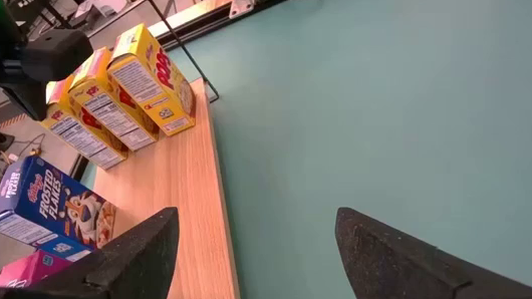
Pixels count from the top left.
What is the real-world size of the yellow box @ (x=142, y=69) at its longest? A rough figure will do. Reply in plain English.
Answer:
The span of the yellow box @ (x=142, y=69) along its longest direction is 132 mm.
